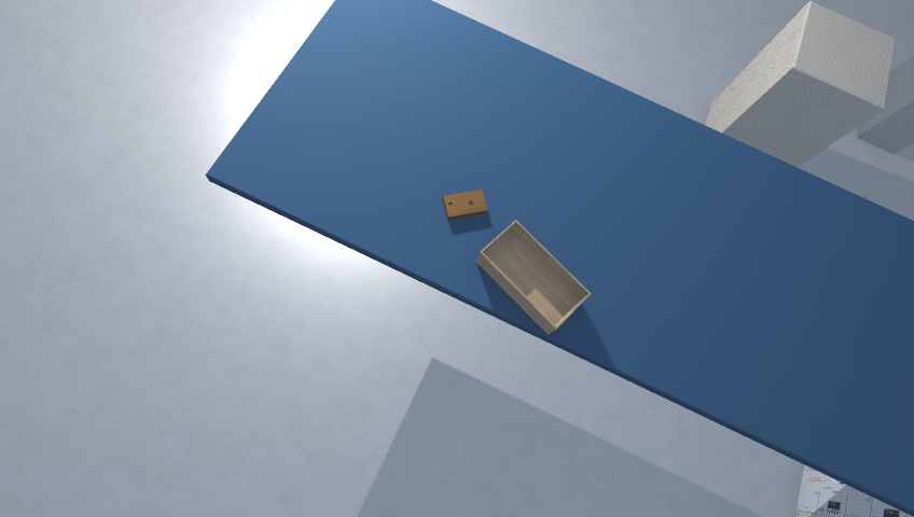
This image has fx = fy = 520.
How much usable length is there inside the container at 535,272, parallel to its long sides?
Approx. 18.7 cm.
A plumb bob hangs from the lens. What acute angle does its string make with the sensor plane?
Approx. 69°.
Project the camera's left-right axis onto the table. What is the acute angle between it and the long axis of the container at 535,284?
Approx. 46°.
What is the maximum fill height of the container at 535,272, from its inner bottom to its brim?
Approx. 4.9 cm.
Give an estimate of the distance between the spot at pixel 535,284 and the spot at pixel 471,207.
Approx. 19.3 cm.
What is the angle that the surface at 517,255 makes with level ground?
Approx. 0°.
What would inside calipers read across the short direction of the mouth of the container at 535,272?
Approx. 9.1 cm.
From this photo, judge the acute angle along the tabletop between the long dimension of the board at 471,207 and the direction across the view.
Approx. 14°.
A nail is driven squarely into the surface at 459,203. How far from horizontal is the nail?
Approx. 90°.
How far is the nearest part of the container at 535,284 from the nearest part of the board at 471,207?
Approx. 5.5 cm.
